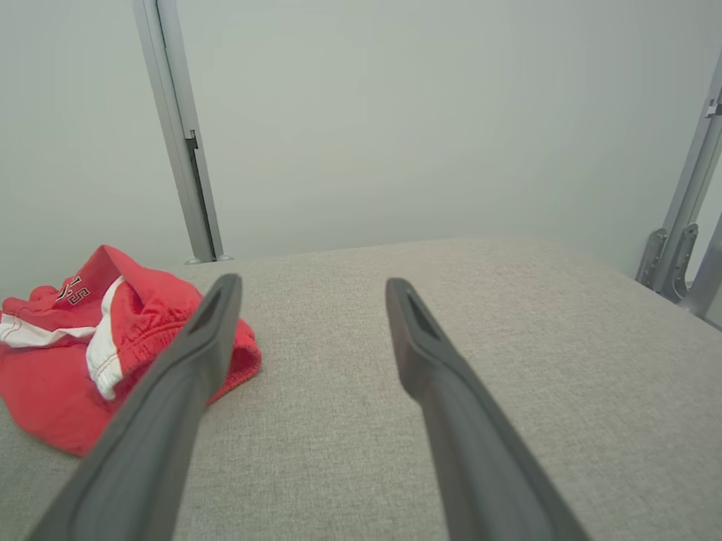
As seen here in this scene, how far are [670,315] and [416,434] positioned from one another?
28.0 centimetres

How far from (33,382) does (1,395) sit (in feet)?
0.087

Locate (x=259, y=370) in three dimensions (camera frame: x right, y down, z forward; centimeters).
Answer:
(-7.8, 7.6, 27.6)

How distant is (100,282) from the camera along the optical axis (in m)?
0.302

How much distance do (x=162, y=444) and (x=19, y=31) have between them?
2.679 feet

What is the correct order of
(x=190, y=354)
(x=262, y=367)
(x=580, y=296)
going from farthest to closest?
(x=580, y=296) > (x=262, y=367) > (x=190, y=354)

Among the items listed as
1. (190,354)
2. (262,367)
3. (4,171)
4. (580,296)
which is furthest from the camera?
(4,171)

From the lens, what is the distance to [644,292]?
39.8 centimetres

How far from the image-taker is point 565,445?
232 millimetres

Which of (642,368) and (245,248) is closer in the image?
(642,368)

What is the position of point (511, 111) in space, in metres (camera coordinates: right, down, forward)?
(0.273, -0.291, 0.698)

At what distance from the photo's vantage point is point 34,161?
604 mm

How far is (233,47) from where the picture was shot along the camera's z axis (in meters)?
0.587

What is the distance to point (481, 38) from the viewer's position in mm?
634

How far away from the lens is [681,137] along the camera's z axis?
29.96 inches

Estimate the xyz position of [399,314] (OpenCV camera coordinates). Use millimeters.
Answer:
(9, 11, 94)

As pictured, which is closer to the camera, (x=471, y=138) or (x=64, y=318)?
(x=64, y=318)

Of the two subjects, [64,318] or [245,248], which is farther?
[245,248]

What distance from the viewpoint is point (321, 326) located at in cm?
32.5

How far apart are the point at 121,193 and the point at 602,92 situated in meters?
0.918

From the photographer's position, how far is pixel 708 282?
0.767m

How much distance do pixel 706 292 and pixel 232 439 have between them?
3.075ft

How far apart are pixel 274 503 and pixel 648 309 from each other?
365mm
